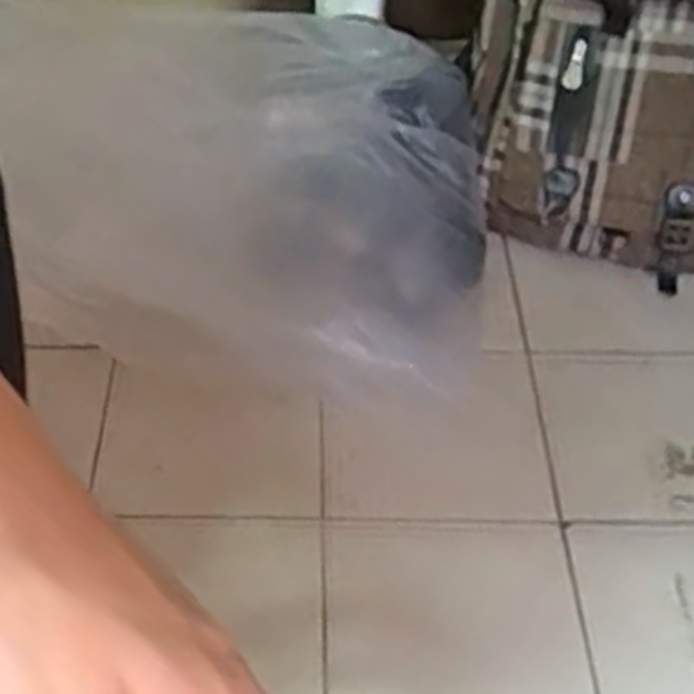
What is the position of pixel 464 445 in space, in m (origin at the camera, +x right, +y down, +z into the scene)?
(0.101, 0.087, 0.828)

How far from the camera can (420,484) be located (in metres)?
0.797

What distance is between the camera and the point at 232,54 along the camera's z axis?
0.906 metres

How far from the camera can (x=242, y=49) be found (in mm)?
916

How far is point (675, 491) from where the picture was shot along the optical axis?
807mm

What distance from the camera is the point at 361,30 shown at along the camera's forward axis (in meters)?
0.990

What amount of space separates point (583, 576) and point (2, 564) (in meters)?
0.624

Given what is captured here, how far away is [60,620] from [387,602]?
560 mm

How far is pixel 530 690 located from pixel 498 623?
59 mm

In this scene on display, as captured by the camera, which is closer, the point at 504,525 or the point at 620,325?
the point at 504,525

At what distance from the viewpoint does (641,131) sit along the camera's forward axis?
3.102ft

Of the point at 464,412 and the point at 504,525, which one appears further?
the point at 464,412

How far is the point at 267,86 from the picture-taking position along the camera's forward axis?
2.954 feet

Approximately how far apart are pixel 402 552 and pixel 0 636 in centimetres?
58.9

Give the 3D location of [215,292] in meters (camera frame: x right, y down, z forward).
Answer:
(-0.111, -0.044, 0.804)

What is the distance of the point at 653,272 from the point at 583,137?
15.1 cm

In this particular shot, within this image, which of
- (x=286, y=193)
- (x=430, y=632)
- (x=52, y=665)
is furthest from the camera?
(x=286, y=193)

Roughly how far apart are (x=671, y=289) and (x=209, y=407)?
0.464 metres

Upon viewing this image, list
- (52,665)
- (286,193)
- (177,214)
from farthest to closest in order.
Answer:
(286,193) → (177,214) → (52,665)

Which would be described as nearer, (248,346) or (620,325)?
(248,346)

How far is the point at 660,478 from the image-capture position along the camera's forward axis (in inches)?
32.23

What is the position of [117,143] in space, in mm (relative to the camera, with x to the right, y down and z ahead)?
(-191, -167, 799)

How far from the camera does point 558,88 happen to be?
957mm
